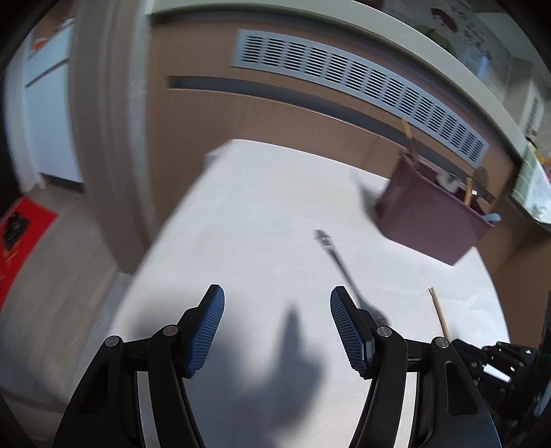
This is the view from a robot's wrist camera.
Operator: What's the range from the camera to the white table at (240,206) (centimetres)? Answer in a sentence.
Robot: The white table at (240,206) appears at a camera distance of 24.9 centimetres.
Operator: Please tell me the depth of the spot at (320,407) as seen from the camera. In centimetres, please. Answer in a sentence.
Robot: The z-distance from the camera to the spot at (320,407) is 11.6 centimetres.
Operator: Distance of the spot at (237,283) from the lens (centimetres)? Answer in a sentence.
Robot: The spot at (237,283) appears at a camera distance of 17.9 centimetres.
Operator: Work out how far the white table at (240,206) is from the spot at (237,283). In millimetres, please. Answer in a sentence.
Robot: The straight-line distance between the white table at (240,206) and the spot at (237,283) is 103 millimetres.
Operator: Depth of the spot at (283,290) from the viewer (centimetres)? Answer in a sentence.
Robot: The distance from the camera to the spot at (283,290) is 18.4 centimetres.
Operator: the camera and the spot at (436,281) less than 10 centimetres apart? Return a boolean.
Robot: false
